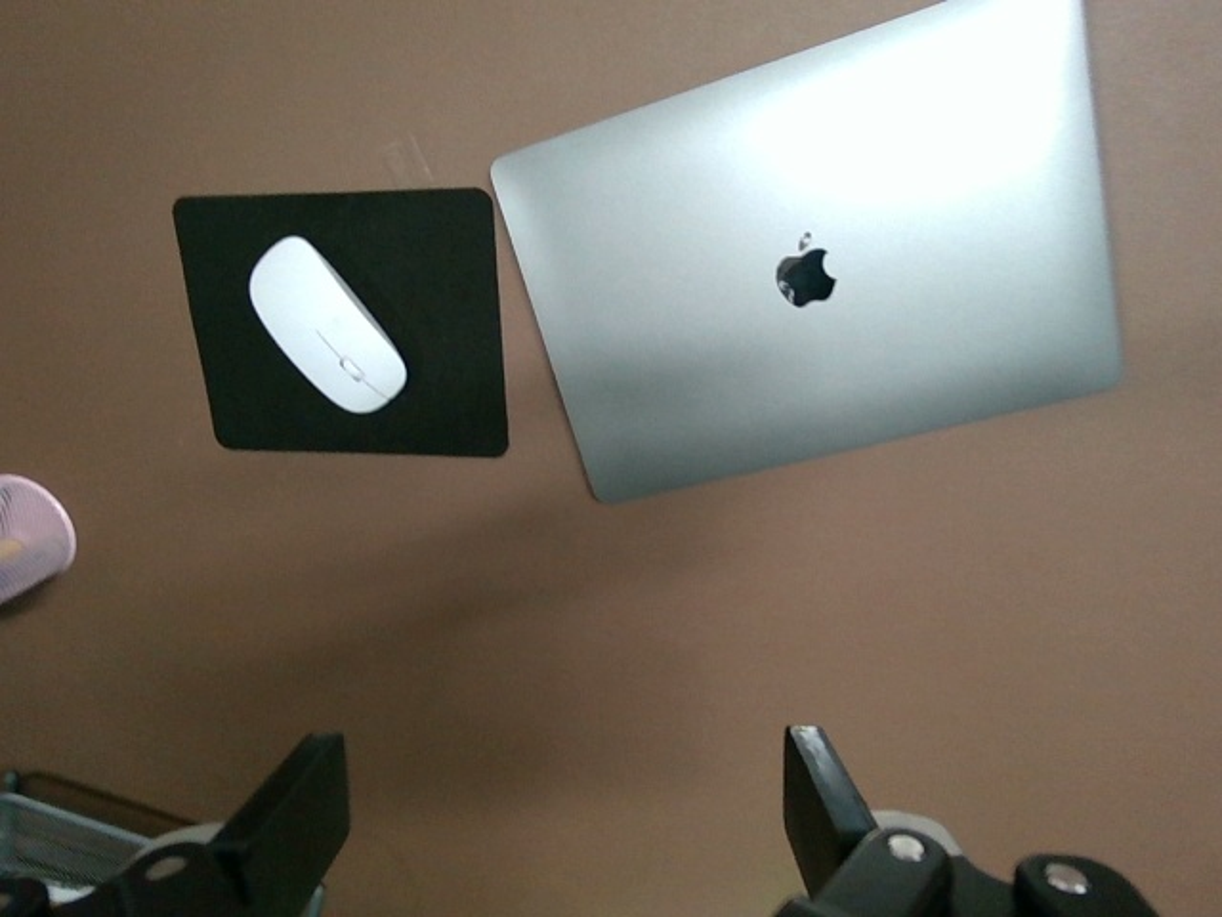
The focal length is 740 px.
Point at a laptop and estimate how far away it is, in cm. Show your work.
Pixel: (829, 249)
Edge pixels: (535, 310), (1100, 178)
Size in pixels = sqrt((1100 - 535)^2 + (310 - 178)^2) = 580 px
Physical size ≈ 30.3 cm
Distance = focal length * physical size / size in pixels = 740 * 30.3 / 580 = 38.7 cm
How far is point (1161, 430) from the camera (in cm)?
40.7
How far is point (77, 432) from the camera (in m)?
0.515
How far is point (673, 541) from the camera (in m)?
0.472
